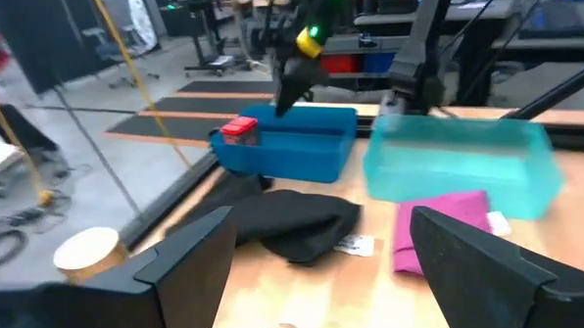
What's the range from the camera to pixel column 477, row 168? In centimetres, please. 53.1 cm.
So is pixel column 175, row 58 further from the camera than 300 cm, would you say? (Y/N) Y.
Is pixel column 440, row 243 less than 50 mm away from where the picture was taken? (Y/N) N.
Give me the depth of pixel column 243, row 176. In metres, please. 0.552 m.
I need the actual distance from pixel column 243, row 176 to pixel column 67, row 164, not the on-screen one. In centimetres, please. 281.3 cm.
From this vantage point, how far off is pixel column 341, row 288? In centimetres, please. 37.7 cm.
